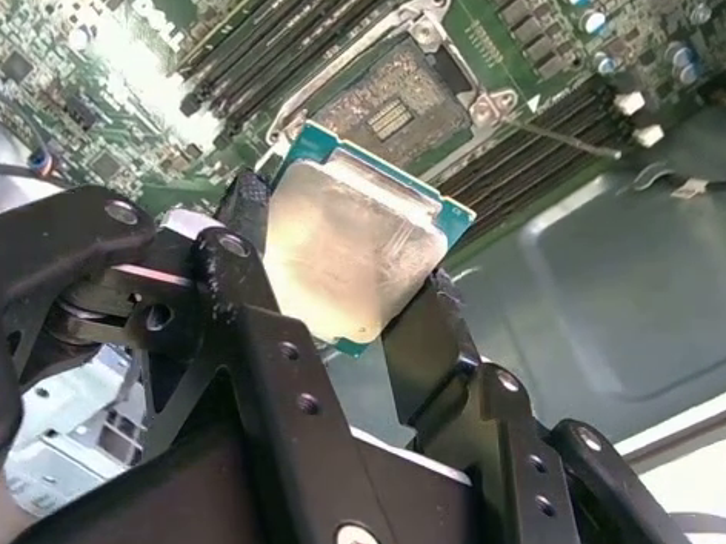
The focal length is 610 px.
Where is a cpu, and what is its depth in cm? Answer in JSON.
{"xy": [362, 240], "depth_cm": 14.0}
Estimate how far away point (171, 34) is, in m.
0.267
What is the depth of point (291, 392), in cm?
7.8
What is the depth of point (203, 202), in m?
0.315
